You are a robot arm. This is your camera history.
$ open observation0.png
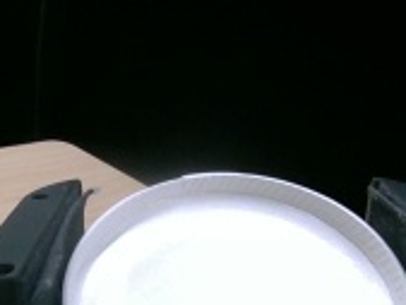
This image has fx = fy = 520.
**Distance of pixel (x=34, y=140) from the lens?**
1.580 m.

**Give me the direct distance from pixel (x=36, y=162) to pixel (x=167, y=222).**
0.548 m.

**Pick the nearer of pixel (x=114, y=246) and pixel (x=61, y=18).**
Pixel (x=114, y=246).

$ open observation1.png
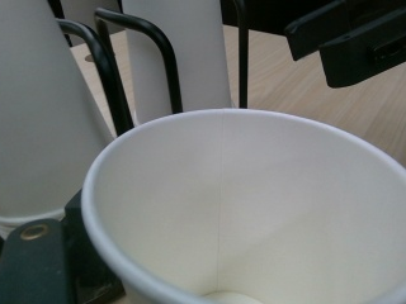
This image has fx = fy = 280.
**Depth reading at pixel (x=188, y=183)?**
0.100 m.

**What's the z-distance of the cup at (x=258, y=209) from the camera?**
0.108 m.

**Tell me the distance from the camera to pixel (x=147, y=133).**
0.084 m.

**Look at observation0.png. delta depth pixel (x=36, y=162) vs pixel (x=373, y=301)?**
0.526 m.

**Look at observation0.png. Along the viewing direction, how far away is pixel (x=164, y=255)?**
0.088 m.

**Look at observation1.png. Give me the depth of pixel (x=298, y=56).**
0.183 m.

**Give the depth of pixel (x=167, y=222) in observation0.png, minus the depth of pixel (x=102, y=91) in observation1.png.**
-0.264 m.

